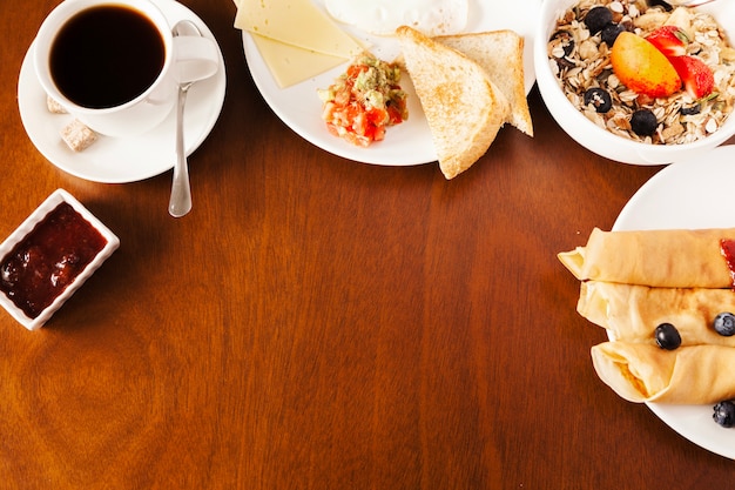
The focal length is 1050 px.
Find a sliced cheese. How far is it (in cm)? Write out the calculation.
Pixel: (292, 61)
Endpoints: (258, 51), (343, 62)
Apparent size = sqrt((343 - 258)^2 + (62 - 51)^2) = 86 px
Actual size ≈ 5.9 cm
Depth = focal length * actual size / apparent size = 1050 * 5.9 / 86 = 72.0 cm
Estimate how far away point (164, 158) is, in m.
0.696
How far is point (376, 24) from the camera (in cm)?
74.4
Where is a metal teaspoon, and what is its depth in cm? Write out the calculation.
Pixel: (182, 166)
Endpoints: (177, 215), (191, 22)
Apparent size = sqrt((191 - 177)^2 + (215 - 22)^2) = 194 px
Actual size ≈ 12.6 cm
Depth = focal length * actual size / apparent size = 1050 * 12.6 / 194 = 68.2 cm
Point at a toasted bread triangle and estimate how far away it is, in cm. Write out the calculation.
Pixel: (453, 100)
Endpoints: (410, 27), (479, 158)
Apparent size = sqrt((479 - 410)^2 + (158 - 27)^2) = 148 px
Actual size ≈ 10.0 cm
Depth = focal length * actual size / apparent size = 1050 * 10.0 / 148 = 70.9 cm
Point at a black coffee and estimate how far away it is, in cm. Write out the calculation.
Pixel: (106, 56)
Endpoints: (52, 76), (161, 37)
Apparent size = sqrt((161 - 52)^2 + (76 - 37)^2) = 116 px
Actual size ≈ 7.6 cm
Depth = focal length * actual size / apparent size = 1050 * 7.6 / 116 = 68.8 cm
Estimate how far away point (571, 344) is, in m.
0.693
